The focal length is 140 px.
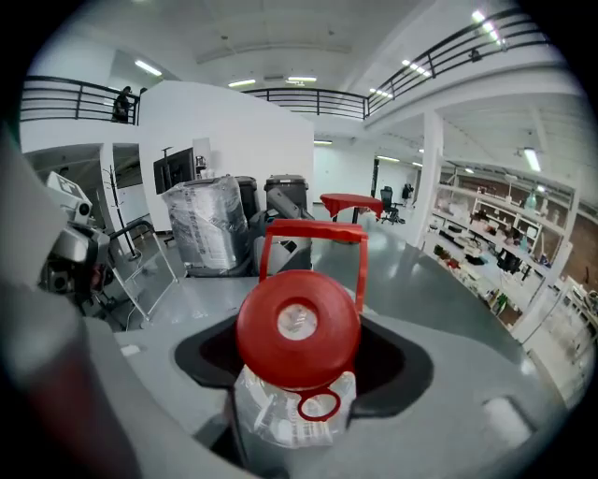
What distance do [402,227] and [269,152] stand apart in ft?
14.173

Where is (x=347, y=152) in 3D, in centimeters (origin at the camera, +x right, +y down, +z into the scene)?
(171.9, -335.3, 464.5)

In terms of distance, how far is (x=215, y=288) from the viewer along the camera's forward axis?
1111 mm

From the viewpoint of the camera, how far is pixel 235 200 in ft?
4.216

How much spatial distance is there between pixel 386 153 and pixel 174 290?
760.3cm

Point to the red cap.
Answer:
(297, 323)

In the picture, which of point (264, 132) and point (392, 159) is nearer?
point (264, 132)

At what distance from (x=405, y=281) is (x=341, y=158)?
489.1 centimetres

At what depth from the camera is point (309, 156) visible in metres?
2.327

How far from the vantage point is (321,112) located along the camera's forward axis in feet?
10.538

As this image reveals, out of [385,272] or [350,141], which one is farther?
[350,141]

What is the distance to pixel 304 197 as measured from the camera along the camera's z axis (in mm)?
1872

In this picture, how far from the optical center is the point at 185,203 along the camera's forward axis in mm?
1002

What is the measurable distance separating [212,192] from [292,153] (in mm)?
1806

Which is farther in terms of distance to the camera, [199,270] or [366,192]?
[366,192]

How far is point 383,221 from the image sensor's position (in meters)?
4.446

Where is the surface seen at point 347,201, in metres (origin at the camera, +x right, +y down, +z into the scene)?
(0.635, -0.566, 1.864)

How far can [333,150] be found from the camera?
4605 mm
